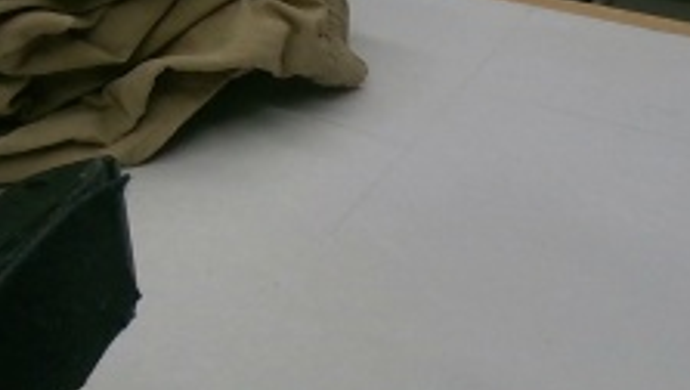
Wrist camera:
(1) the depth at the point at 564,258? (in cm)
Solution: 21.6 centimetres, roughly.
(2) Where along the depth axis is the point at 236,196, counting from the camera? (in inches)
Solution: Estimated at 9.6 inches.
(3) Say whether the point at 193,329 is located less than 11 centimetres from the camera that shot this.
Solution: no
